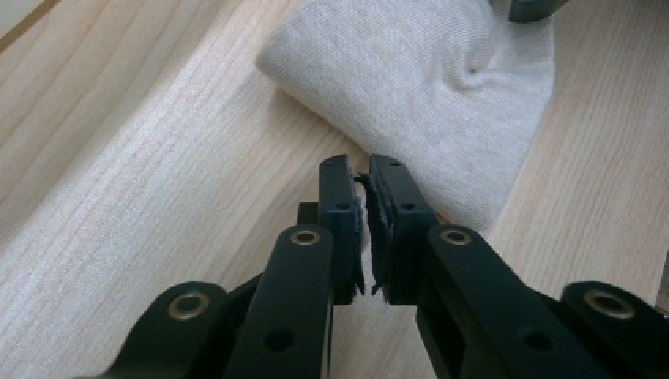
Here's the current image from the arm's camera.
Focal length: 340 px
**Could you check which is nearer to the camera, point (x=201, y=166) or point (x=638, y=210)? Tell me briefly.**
Going with point (x=201, y=166).

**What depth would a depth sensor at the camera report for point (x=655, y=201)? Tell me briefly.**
Somewhere near 5.4 inches.

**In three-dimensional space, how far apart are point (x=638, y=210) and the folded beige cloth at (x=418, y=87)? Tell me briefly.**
4.1 inches or so.

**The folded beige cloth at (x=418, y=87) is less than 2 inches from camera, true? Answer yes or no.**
no

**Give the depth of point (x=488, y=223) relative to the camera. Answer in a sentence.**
That's 4.7 inches.

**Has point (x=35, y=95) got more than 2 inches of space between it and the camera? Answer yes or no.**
yes

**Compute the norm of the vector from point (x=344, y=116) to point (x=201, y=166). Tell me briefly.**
Just about 1.9 inches.

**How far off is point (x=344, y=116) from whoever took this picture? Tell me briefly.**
Approximately 4.4 inches.

